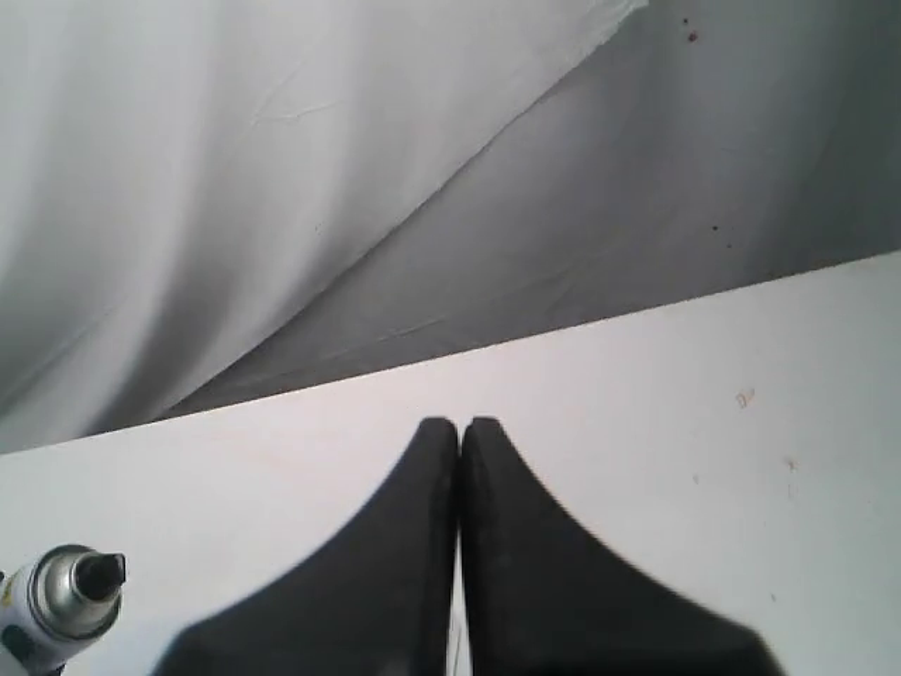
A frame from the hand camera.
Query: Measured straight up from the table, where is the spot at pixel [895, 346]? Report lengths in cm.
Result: around 0.0cm
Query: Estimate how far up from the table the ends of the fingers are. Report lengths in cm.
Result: around 34.0cm
